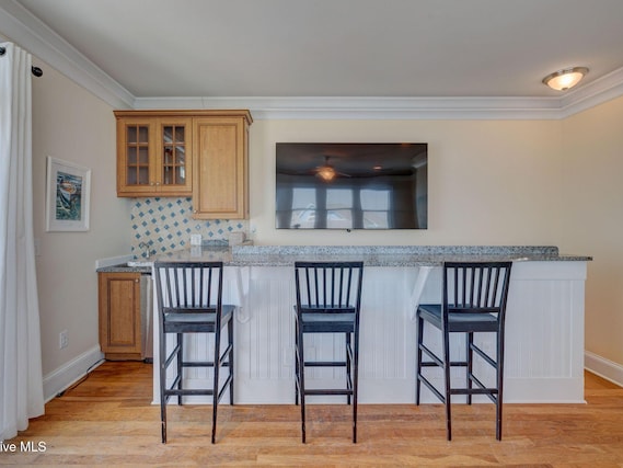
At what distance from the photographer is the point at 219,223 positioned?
3660 mm

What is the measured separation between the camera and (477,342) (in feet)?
7.98

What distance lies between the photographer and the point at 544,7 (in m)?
2.13

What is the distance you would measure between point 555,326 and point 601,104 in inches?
94.9

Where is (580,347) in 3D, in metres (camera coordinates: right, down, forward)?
(1.95, 0.83, 2.43)

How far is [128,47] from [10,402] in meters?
2.60

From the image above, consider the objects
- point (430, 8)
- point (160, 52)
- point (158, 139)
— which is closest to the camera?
point (430, 8)

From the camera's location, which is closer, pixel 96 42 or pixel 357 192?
pixel 96 42

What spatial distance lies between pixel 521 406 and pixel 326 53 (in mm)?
3060

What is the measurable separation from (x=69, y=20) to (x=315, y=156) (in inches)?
93.0

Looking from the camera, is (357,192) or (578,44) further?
(357,192)

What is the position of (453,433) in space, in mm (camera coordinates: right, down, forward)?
(907, 1277, 2103)

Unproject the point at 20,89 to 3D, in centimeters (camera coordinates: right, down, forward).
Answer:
(-182, -90, 192)

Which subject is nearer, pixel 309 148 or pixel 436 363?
pixel 436 363

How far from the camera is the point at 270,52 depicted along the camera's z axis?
2587 millimetres

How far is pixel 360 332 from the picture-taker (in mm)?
2367

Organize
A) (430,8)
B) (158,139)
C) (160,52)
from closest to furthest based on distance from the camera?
(430,8) → (160,52) → (158,139)

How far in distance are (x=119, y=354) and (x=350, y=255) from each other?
245 centimetres

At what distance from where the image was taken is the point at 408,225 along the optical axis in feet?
12.1

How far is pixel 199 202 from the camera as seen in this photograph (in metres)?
3.38

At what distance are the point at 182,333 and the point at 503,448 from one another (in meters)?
2.10

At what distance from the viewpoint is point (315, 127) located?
371 cm

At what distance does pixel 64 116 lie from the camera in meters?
2.54
